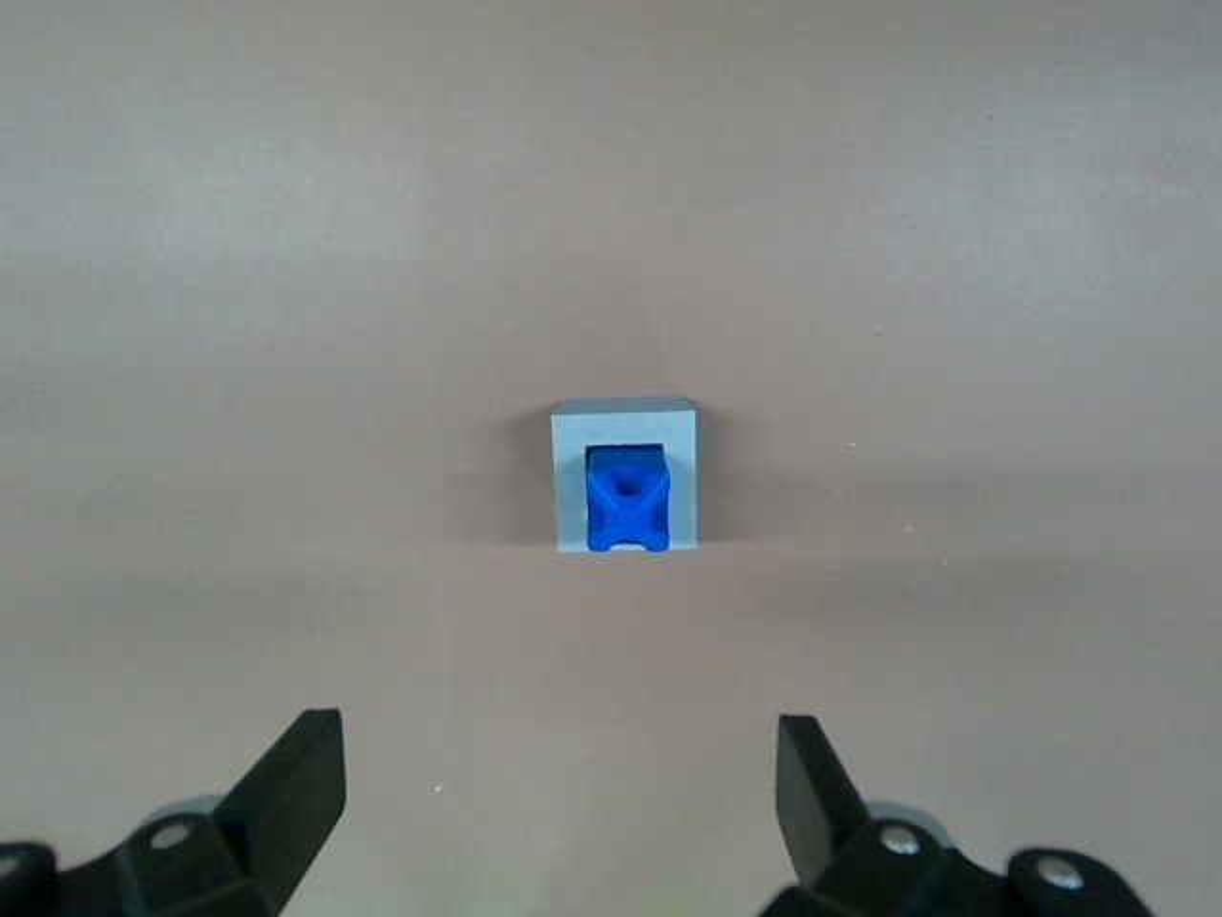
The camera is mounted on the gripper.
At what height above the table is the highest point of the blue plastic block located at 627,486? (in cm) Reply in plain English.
The top of the blue plastic block located at 627,486 is 14.9 cm above the table.
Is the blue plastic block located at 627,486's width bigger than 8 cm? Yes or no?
No
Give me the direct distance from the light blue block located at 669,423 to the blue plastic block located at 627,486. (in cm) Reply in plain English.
Between the light blue block located at 669,423 and the blue plastic block located at 627,486, the distance is 6.1 cm.
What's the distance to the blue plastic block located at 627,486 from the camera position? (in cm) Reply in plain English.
The camera sees the blue plastic block located at 627,486 at a depth of 41.9 cm.
